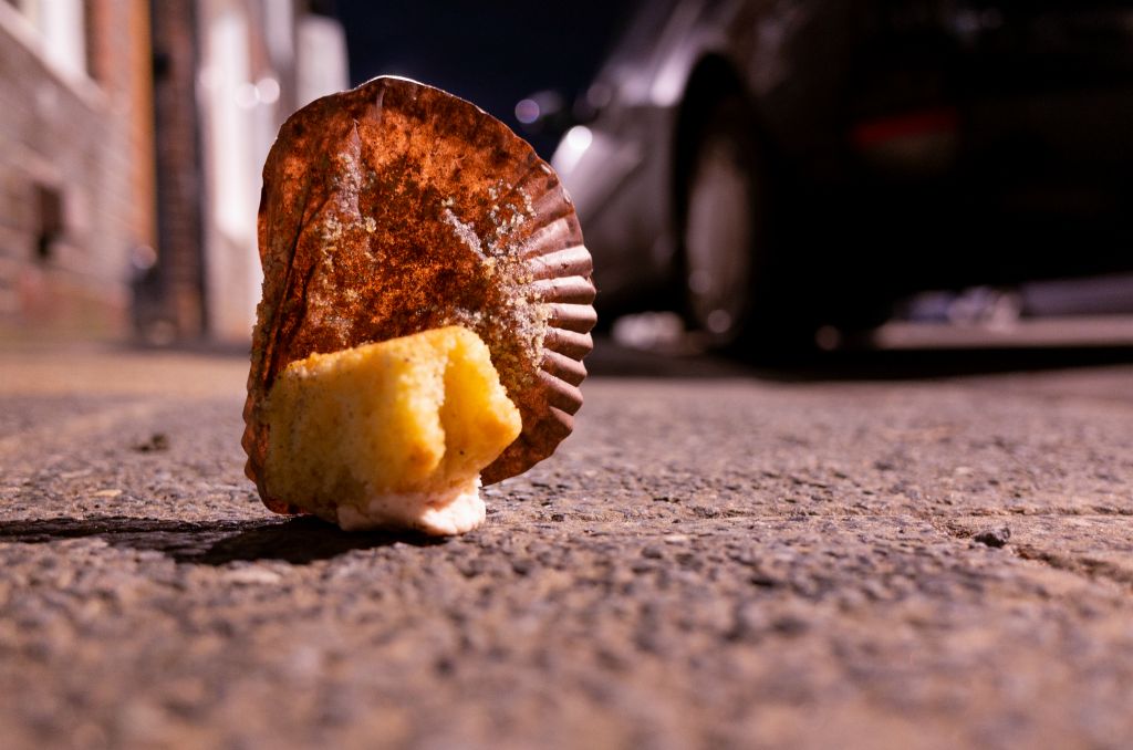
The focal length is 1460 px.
To fit around the yellow cake, the fingers should spread 5.1 cm.
The span of the pleated paper liner from edge to edge is 8.0 cm.
The 3D distance between the white frosting smear at <419, 511> and the pleated paper liner at <419, 250> comes to 6.0 cm.
The overall length of the white frosting smear works out to 3.0 cm.
